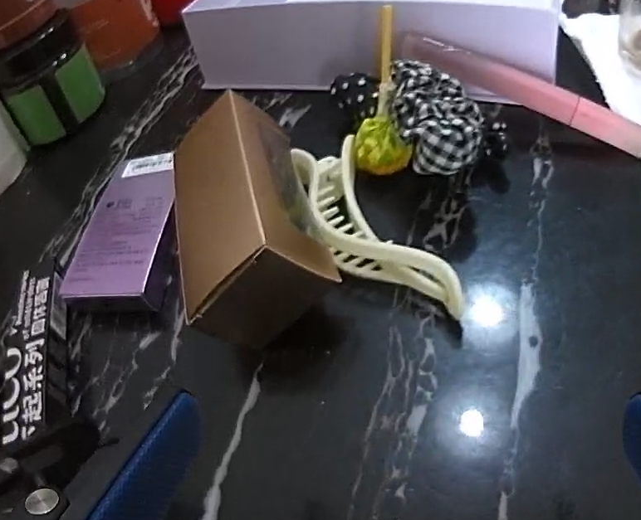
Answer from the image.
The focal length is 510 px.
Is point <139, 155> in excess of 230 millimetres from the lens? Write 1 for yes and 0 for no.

1

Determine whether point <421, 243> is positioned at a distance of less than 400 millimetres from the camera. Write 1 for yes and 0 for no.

1

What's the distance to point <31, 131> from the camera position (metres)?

0.316 metres

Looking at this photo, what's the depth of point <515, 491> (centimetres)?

13.7 centimetres

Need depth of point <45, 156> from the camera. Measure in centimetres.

32.4 centimetres

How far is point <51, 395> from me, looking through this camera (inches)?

7.2 inches

